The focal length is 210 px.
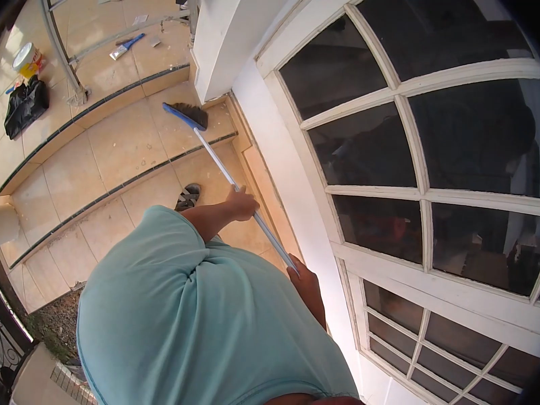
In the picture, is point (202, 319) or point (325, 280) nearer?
point (202, 319)

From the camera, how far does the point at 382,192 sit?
448mm

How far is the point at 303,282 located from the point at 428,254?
322 millimetres

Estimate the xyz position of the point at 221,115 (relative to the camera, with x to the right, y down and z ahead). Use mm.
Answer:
(-261, -480, 1050)

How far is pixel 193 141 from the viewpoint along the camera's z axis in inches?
39.73

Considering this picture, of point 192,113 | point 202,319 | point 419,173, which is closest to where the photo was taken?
point 202,319

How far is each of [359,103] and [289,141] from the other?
1.052 feet

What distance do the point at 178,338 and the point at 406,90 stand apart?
1.479 feet

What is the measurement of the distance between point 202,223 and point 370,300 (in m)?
2.361

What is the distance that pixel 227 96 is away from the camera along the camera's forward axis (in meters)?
0.981

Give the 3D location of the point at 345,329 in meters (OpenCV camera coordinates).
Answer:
(0.460, 0.739, 1.001)

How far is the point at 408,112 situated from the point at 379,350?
1.064 metres

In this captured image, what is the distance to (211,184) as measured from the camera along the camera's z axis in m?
1.263

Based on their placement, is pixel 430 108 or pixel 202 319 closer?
pixel 202 319

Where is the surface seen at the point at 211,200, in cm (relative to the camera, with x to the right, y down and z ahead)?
(-35.9, -1.3, 124.5)

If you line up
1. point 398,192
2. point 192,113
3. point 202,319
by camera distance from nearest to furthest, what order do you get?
1. point 202,319
2. point 398,192
3. point 192,113

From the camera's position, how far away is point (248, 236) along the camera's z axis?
1426mm

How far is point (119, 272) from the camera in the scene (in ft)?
0.399

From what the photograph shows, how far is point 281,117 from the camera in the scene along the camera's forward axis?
64.2 centimetres

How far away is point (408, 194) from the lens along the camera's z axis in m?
0.371

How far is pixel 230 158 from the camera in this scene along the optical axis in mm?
1279

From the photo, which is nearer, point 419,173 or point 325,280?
point 419,173

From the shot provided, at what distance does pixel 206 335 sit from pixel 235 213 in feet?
1.333
